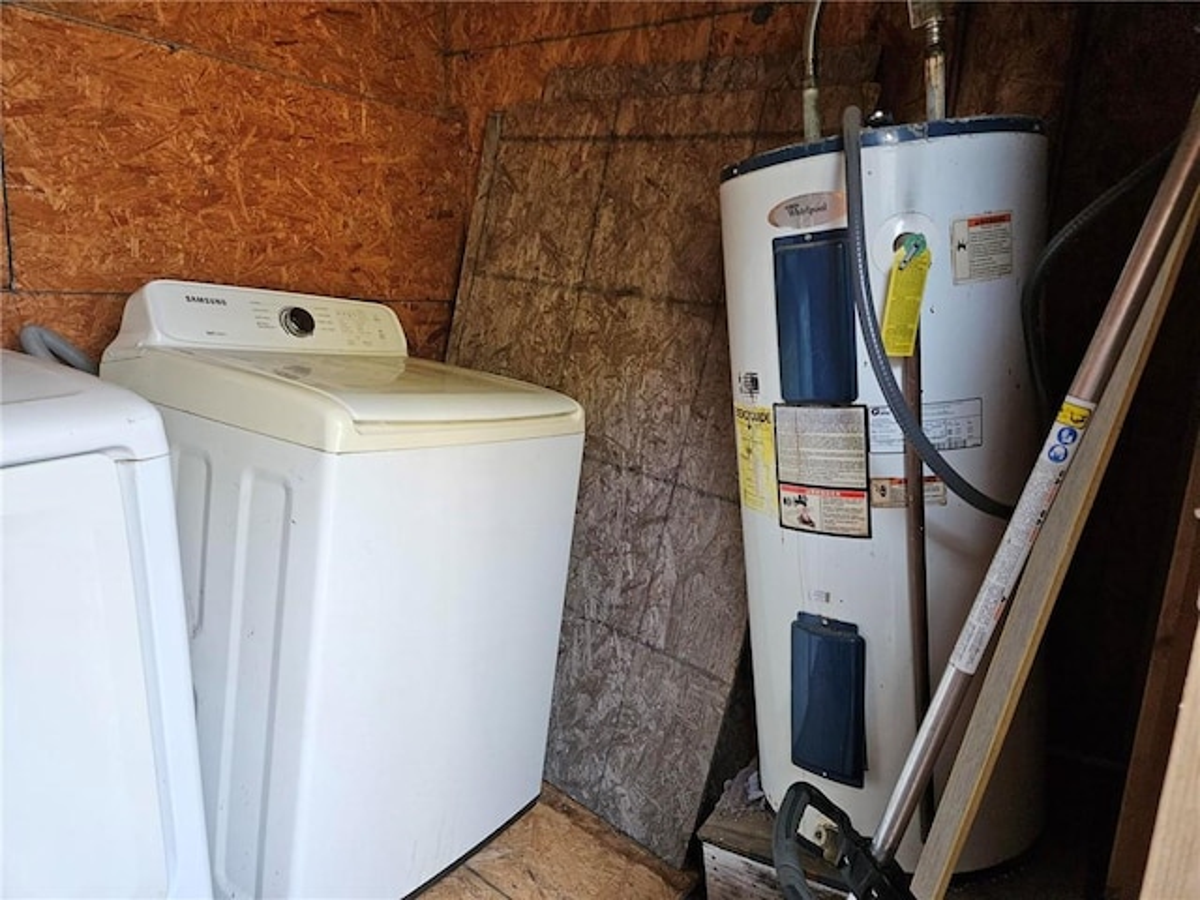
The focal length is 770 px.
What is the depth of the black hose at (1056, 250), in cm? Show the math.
Endpoints: (1174, 142), (1041, 425)
True size ≈ 43.2 cm
Apparent size = √((1174 - 1041)² + (425 - 142)²) = 313 px
Distance = focal length · true size / apparent size = 770 · 43.2 / 313 = 106.3 cm
